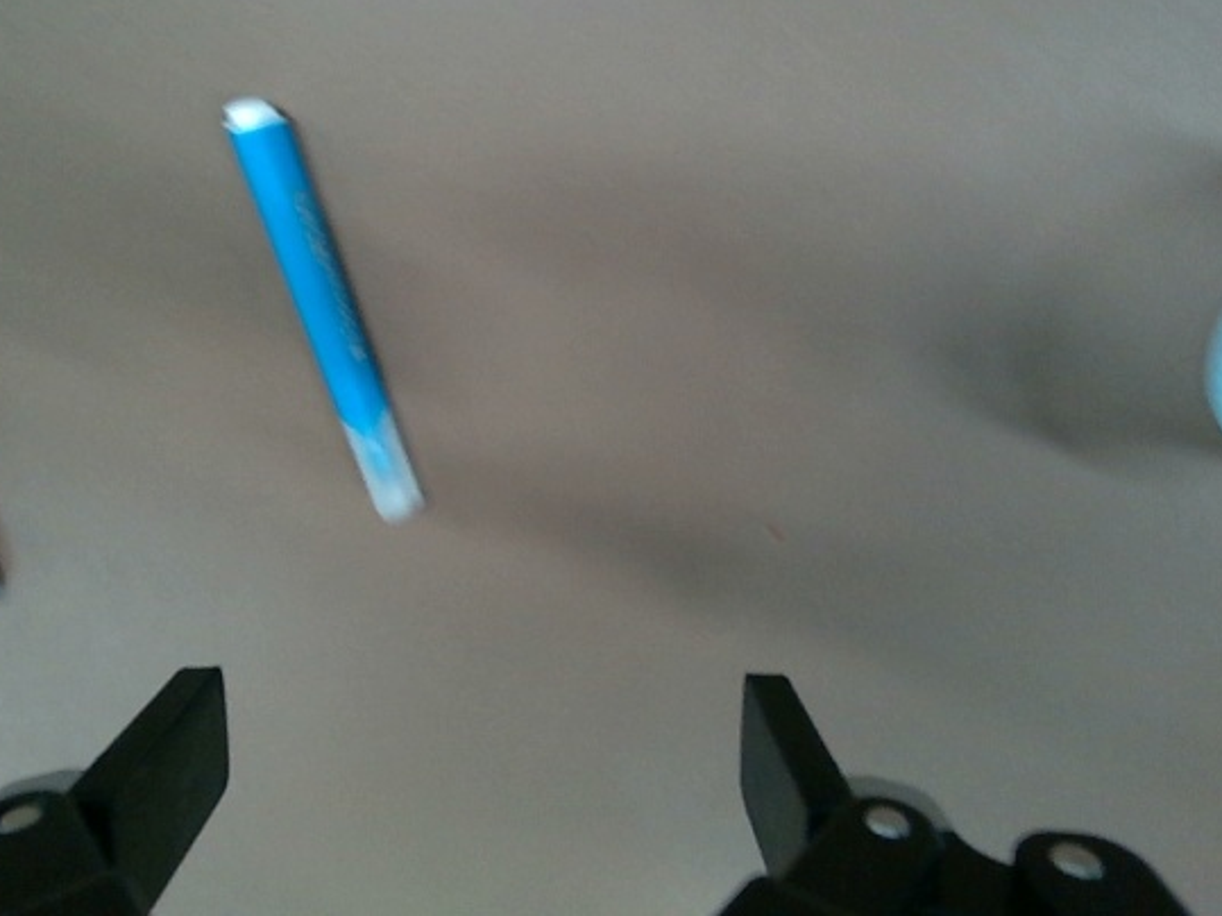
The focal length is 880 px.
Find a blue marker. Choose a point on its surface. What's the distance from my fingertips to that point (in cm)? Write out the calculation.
Where the fingertips would meet: pixel (494, 694), depth ≈ 16.4 cm
Blue marker: pixel (261, 134), depth ≈ 23.8 cm
Forward = object depth − fingertip depth = 23.8 − 16.4 = 7.4 cm
Right of the fingertips ≈ -6.8 cm
Down from the fingertips ≈ -12.5 cm
Distance = √(forward² + right² + down²) = √(7.4² + (-6.8)² + (-12.5)²) = 16.0 cm
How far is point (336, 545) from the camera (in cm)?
30.4
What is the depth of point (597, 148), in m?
0.241
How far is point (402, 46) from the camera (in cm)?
23.5
